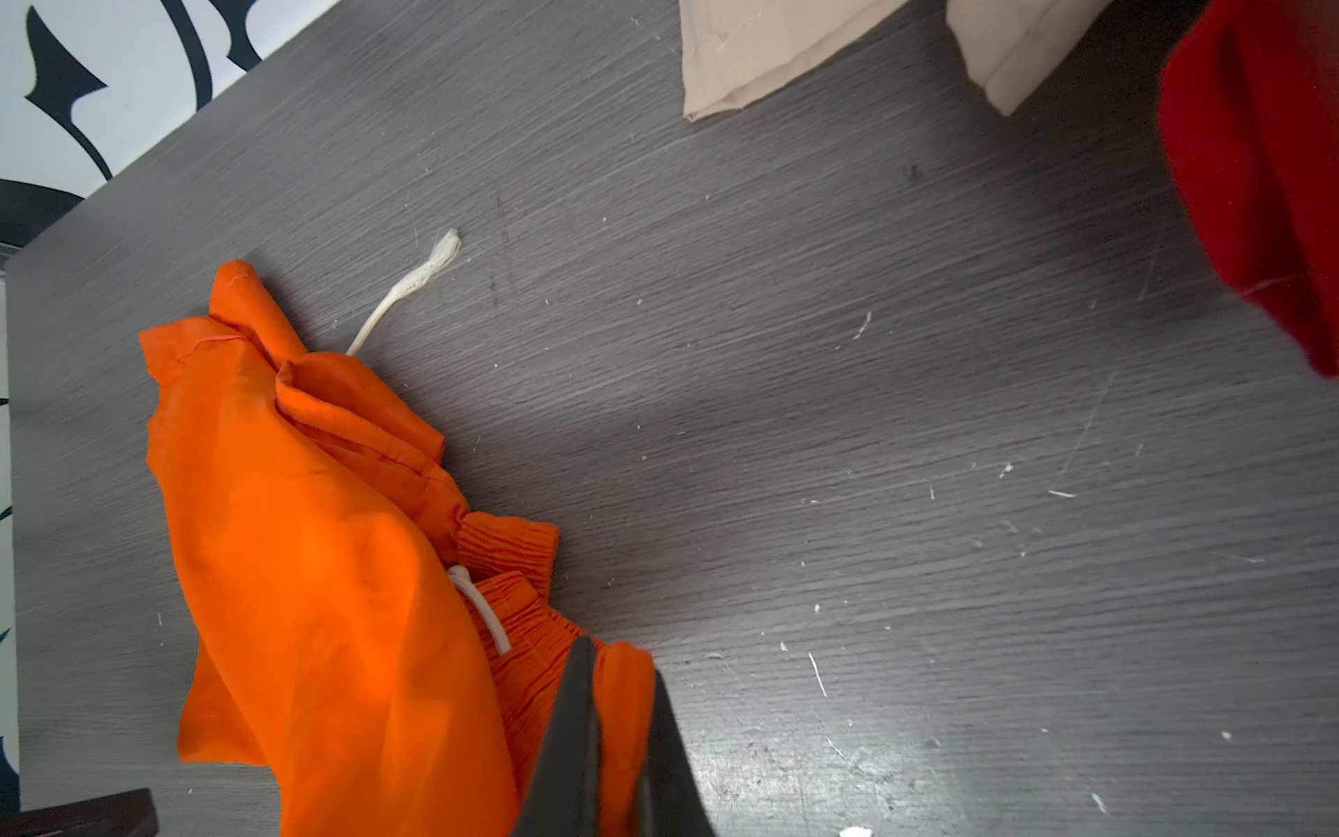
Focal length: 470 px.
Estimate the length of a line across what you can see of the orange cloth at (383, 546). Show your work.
True size ≈ 20.0 cm
Endpoints: (176, 568), (554, 528)
Size in pixels = √((554 - 176)² + (568 - 528)²) = 380 px
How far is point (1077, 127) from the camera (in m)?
0.171
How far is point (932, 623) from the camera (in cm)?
18.0
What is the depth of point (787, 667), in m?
0.198
